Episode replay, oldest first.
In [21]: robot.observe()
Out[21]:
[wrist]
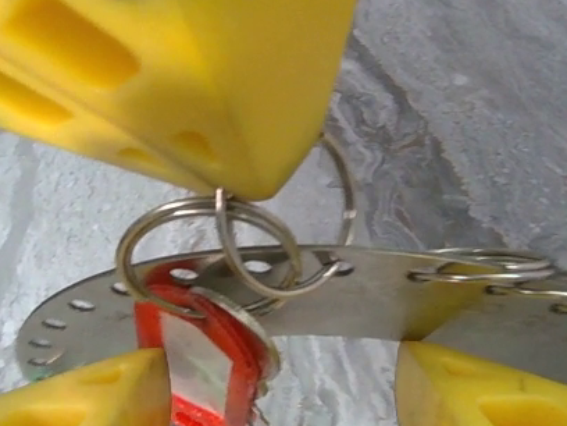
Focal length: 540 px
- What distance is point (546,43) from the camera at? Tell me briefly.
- 13.5 in or so.
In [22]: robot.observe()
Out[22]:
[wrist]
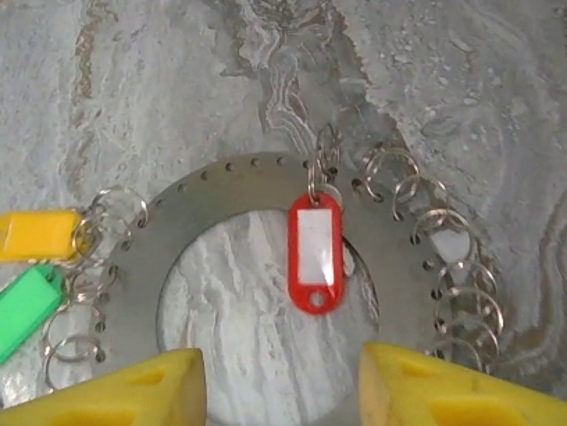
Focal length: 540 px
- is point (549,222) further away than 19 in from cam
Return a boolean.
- false
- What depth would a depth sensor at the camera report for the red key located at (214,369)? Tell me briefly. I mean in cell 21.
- It's roughly 3.7 in from the lens.
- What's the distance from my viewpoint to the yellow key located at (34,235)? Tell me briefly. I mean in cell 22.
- Roughly 9.0 in from the viewpoint.
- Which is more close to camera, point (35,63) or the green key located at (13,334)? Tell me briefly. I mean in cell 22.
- The green key located at (13,334) is nearer.
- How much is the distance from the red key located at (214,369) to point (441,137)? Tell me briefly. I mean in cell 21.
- The distance is about 9.4 in.
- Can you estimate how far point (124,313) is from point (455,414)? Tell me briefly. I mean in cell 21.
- It comes to 2.2 in.
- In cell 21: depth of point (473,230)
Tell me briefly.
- 10.2 in, roughly.
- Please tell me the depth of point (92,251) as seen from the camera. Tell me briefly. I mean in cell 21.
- 10.7 in from the camera.
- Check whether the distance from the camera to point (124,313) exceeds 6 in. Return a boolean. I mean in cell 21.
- false
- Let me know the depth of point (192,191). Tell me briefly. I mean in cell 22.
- Roughly 9.4 in.
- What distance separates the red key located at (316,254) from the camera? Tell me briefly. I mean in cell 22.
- Its depth is about 8.6 in.
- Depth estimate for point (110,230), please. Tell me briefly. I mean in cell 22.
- Depth: 9.3 in.
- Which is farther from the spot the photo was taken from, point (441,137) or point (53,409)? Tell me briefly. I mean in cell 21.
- Point (441,137) sits farther back.
